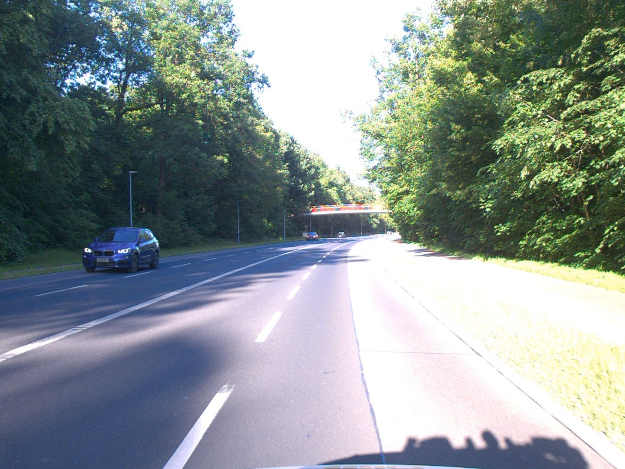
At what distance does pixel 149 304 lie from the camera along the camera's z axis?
13.5 meters

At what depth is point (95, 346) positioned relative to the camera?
8652mm

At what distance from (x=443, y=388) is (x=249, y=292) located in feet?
33.3

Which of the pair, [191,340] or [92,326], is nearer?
[191,340]

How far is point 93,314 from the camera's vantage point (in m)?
11.9

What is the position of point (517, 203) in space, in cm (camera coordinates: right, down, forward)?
(845, -122, 2567)

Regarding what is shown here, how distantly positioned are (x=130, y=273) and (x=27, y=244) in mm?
11342

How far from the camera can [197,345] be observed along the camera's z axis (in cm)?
859

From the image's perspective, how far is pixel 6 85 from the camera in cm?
2840

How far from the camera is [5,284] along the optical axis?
59.1 ft

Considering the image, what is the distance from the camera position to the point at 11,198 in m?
30.3

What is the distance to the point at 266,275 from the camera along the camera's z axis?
72.2 ft

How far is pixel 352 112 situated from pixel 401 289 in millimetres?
44744

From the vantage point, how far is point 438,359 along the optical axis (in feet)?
25.4

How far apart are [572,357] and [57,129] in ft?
90.4

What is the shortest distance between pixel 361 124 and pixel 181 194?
68.9 ft

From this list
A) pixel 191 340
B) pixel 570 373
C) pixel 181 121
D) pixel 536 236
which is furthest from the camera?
pixel 181 121

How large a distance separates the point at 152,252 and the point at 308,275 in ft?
23.8

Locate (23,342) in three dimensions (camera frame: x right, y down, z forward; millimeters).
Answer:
(-3940, 1401, 8810)

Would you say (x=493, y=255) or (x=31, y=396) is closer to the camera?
(x=31, y=396)

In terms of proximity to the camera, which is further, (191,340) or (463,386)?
(191,340)

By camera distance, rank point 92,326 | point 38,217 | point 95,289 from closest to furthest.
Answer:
point 92,326 → point 95,289 → point 38,217

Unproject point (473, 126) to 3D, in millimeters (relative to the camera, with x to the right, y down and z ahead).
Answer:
(7647, -4888, 29613)
